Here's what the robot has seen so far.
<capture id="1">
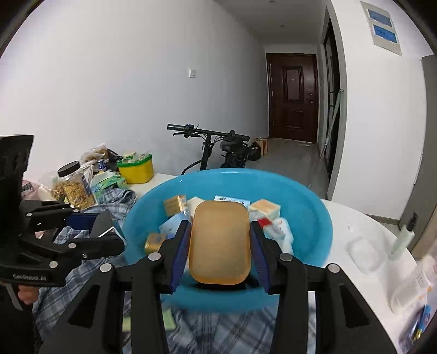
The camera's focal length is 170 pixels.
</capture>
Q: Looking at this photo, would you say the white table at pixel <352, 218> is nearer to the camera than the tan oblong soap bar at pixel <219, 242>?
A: No
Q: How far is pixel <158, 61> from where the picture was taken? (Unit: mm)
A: 883 mm
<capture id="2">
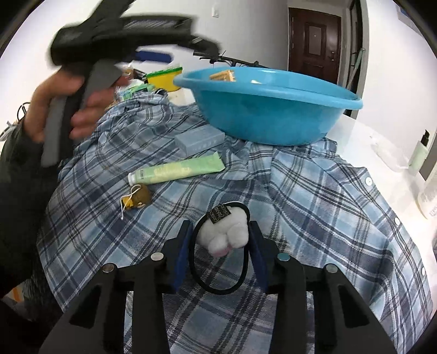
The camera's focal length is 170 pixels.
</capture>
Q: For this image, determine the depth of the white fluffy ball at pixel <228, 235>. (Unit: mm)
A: 98 mm
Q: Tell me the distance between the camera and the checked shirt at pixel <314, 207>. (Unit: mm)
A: 160 mm
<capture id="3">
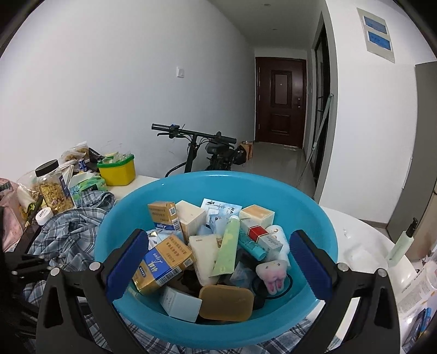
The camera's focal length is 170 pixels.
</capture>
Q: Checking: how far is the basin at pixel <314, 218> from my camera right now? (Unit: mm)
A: 224 mm
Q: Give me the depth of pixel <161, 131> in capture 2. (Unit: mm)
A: 304 mm
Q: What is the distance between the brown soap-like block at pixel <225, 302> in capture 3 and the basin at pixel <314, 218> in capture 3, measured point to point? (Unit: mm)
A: 177 mm
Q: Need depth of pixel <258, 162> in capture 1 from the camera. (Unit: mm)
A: 2767 mm
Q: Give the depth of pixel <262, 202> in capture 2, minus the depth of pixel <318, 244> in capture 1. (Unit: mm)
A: -37 mm
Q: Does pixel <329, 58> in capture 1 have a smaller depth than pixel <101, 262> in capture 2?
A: No
